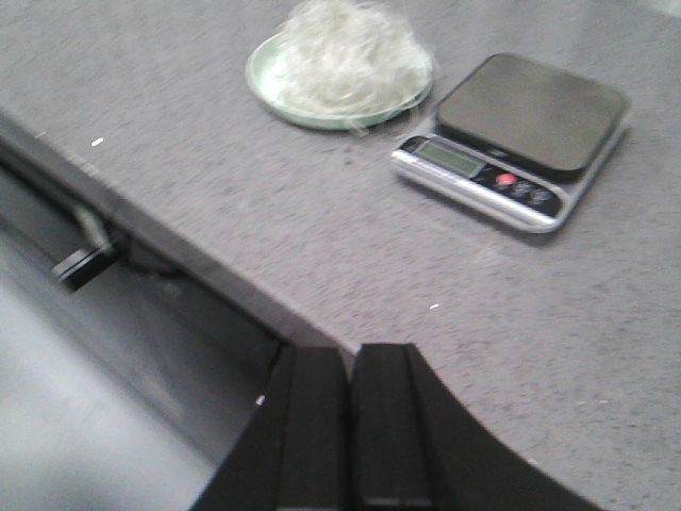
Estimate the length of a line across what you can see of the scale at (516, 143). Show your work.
Actual span ≈ 14.2 cm
Edge pixels: (441, 102), (597, 173)
Apparent span = √((597 − 441)² + (173 − 102)²) = 171 px
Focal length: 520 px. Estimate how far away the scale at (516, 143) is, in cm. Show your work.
Depth = focal length × actual span / apparent span = 520 × 14.2 / 171 = 43.2 cm
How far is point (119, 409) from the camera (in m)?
1.174
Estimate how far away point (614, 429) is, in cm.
30.8
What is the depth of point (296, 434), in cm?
8.1
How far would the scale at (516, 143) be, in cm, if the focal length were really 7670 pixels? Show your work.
Depth = focal length × actual span / apparent span = 7670 × 14.2 / 171 = 636.9 cm
